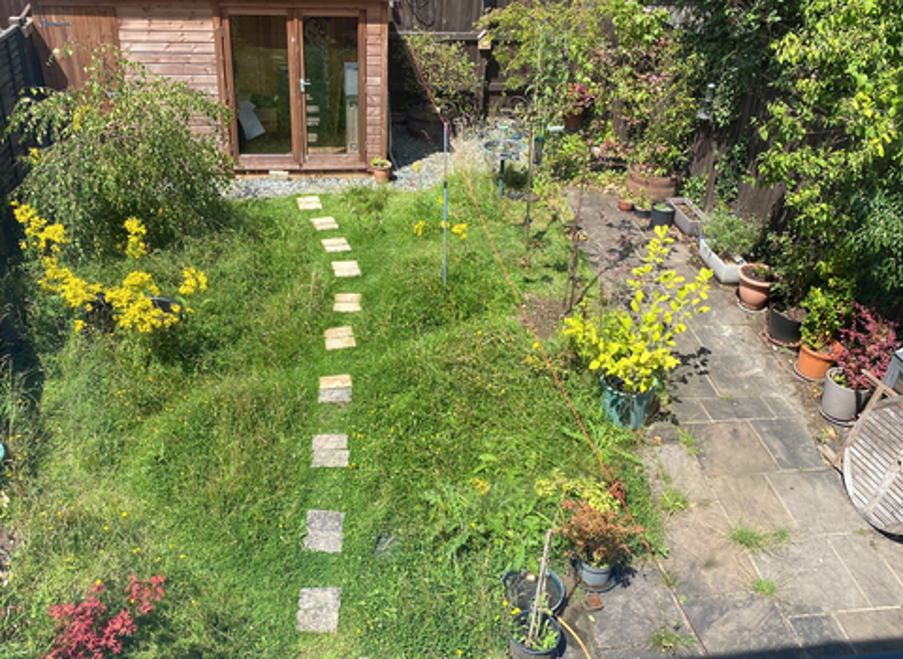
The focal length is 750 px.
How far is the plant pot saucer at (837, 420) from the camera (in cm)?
684.0
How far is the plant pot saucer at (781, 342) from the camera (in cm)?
788.1
